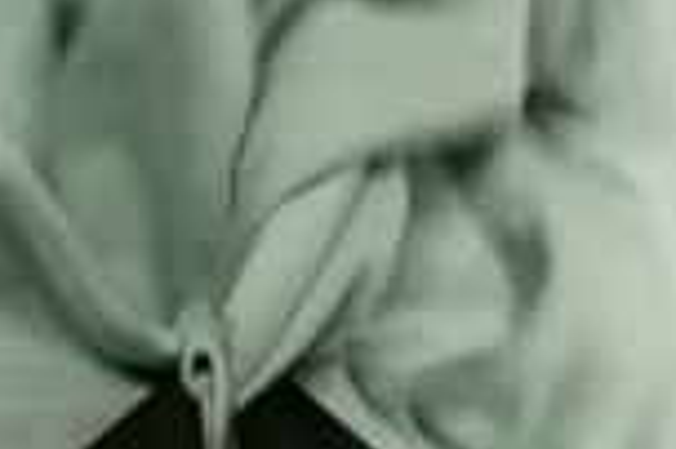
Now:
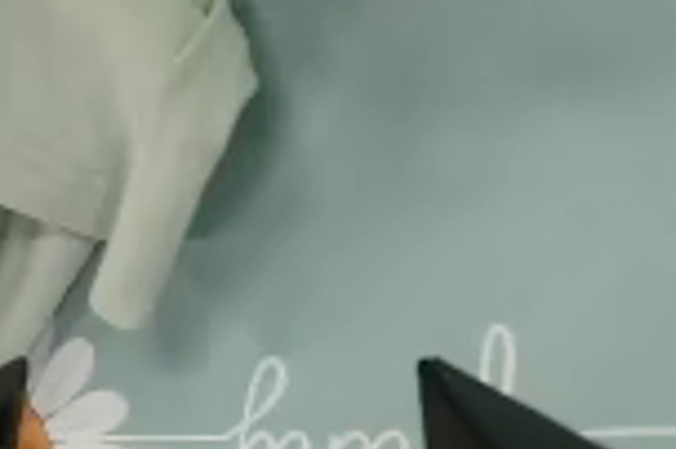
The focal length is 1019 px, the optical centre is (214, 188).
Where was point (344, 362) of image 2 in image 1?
out of view
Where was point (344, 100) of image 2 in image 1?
out of view
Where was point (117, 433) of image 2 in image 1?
out of view
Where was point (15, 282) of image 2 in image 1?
out of view
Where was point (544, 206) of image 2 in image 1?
out of view
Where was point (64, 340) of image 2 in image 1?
out of view
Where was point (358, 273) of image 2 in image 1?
out of view
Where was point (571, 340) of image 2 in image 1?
out of view
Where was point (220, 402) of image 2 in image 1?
out of view
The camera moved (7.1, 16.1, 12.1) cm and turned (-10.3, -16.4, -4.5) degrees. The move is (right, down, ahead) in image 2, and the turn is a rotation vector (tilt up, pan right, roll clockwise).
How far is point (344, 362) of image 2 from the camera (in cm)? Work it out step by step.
In image 1: out of view, so can't triangulate
Depth ≈ 25.0 cm
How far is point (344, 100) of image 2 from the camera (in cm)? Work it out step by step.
In image 1: out of view, so can't triangulate
Depth ≈ 23.6 cm
